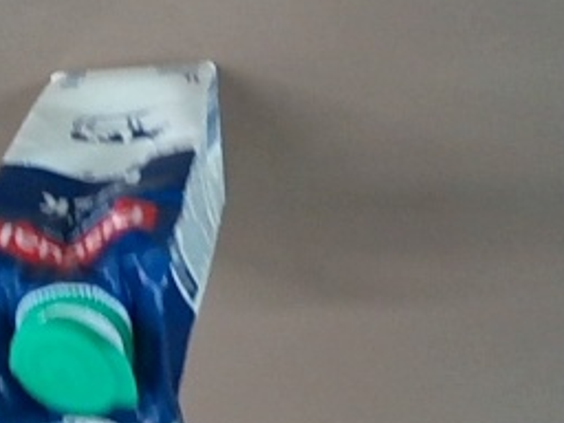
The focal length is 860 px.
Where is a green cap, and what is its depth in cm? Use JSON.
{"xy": [69, 353], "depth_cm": 21.4}
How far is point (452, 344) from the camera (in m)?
0.45
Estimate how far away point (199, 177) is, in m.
0.29
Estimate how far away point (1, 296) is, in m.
0.22
